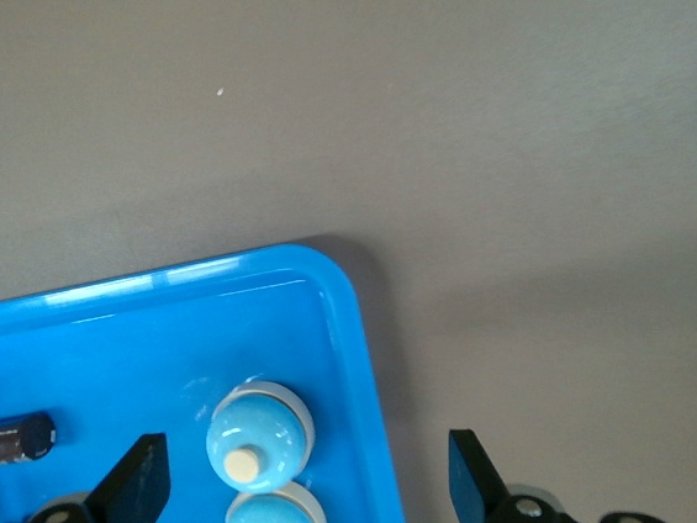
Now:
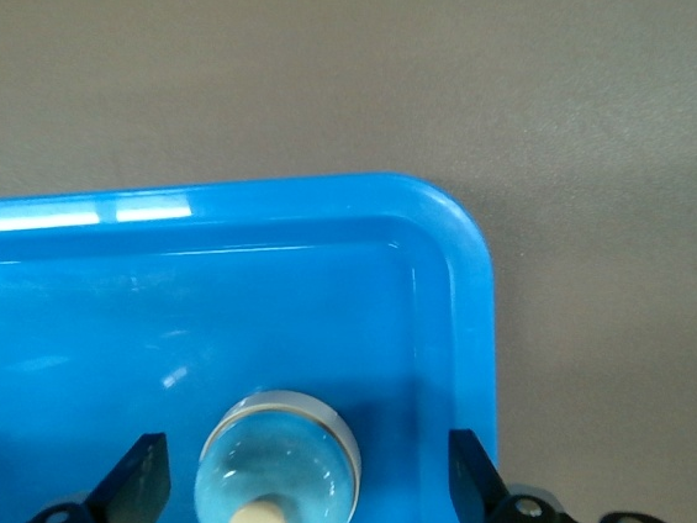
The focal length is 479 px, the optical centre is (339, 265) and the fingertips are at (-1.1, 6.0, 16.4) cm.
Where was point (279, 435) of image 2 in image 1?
[253, 409]
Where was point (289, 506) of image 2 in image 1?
[259, 450]
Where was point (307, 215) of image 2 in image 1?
[245, 275]
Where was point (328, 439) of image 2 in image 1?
[283, 408]
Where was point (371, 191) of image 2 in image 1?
[277, 257]
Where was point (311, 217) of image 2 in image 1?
[247, 276]
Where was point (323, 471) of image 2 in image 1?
[280, 428]
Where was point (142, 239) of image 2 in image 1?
[156, 299]
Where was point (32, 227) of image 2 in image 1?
[87, 300]
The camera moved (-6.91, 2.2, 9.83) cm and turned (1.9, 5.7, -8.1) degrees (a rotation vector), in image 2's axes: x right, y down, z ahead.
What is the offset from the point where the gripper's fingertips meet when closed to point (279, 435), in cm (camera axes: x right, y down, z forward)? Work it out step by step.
In image 1: (253, 409)
Lens distortion: small
With the camera's turn undone = (253, 409) rotated by (-1.9, -5.7, 8.1) degrees = (180, 413)
Disparity in x = 180 − 279 = -99 px
Pixels from centre = 180 − 339 = -159 px
Depth = (focal length × move right − pixels from centre × move ahead) / disparity = (479 × (-6.91) − (-159) × 9.83) / (-99) = (-3309.89 − (-1562.97)) / (-99) = -1746.92 / (-99) = 17.6 cm
Right of the camera = (x − centre x) × depth / focal length = (279 − 339) × 17.6 / 479 = -2.2 cm
Down from the camera = (y − centre y) × depth / focal length = (435 − 265) × 17.6 / 479 = 6.2 cm
Offset = (right, down, depth) − fingertips = (-2.2, 6.2, 17.6) − (-1.1, 6.0, 16.4) = (-1.1, 0.2, 1.2) cm
If I closed now, would that point be between the fingertips? maybe
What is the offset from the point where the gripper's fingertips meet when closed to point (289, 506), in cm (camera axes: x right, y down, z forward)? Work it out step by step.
In image 1: (259, 450)
Lens distortion: small
With the camera's turn undone = (259, 450) rotated by (-1.9, -5.7, 8.1) degrees = (180, 456)
Disparity in x = 180 − 289 = -109 px
Pixels from centre = 180 − 339 = -159 px
Depth = (focal length × move right − pixels from centre × move ahead) / disparity = (479 × (-6.91) − (-159) × 9.83) / (-109) = (-3309.89 − (-1562.97)) / (-109) = -1746.92 / (-109) = 16.0 cm
Right of the camera = (x − centre x) × depth / focal length = (289 − 339) × 16.0 / 479 = -1.7 cm
Down from the camera = (y − centre y) × depth / focal length = (506 − 265) × 16.0 / 479 = 8.1 cm
Offset = (right, down, depth) − fingertips = (-1.7, 8.1, 16.0) − (-1.1, 6.0, 16.4) = (-0.6, 2.1, -0.4) cm
If I closed now, would that point be between the fingertips? no
